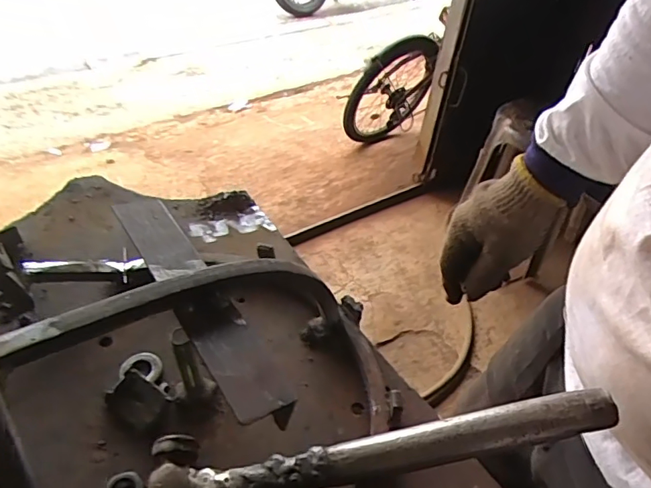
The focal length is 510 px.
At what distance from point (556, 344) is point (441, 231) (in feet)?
4.044

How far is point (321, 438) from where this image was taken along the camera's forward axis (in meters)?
0.288

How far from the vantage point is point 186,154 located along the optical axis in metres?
1.991

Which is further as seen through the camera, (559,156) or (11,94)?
(11,94)

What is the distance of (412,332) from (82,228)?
3.608ft

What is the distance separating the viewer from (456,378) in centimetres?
128.6

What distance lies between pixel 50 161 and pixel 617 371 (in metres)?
1.973

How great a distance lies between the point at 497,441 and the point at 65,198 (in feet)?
1.168

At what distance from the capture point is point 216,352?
212mm

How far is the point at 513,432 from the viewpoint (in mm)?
259

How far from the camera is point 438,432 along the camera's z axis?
10.22 inches

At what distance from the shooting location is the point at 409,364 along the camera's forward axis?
1310mm

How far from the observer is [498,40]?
5.243ft

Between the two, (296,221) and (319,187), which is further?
(319,187)

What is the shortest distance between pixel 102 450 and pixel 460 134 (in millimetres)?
1668

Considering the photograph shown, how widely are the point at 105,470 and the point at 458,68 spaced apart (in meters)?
1.551

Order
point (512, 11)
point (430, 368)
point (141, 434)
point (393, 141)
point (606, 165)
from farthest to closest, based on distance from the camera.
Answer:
1. point (393, 141)
2. point (512, 11)
3. point (430, 368)
4. point (606, 165)
5. point (141, 434)

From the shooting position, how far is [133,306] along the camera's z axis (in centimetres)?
21.1

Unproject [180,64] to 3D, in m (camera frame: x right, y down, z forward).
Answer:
(-0.693, -0.858, 2.460)

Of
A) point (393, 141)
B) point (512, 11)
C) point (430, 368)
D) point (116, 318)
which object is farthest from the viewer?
point (393, 141)

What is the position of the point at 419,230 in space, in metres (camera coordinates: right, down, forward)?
(0.308, -0.045, 1.687)

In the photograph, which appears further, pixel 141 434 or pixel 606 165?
pixel 606 165

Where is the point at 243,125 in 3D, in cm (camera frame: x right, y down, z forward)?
(-36.1, -52.1, 225.0)
